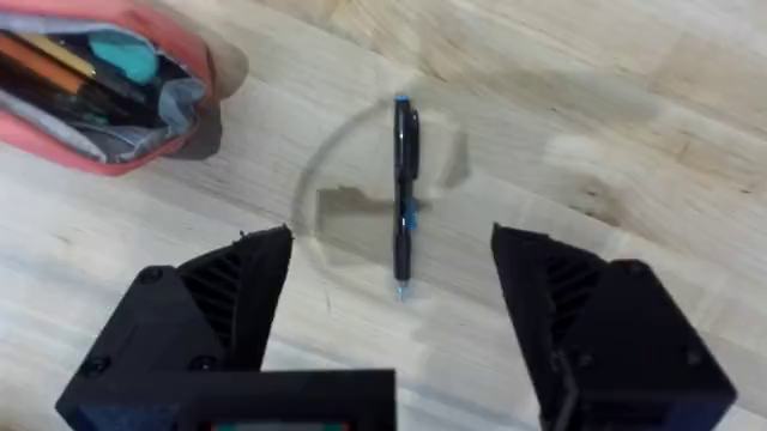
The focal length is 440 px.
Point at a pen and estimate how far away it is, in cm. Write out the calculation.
Location: (404, 198)
Endpoints: (406, 97), (406, 284)
Span in pixels = 284 − 97 = 187 px
Actual span ≈ 13.0 cm
Depth = focal length × actual span ÷ span in pixels = 440 × 13.0 ÷ 187 = 30.6 cm
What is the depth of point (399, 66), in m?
0.292
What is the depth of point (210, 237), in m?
0.323
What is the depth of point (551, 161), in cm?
30.2
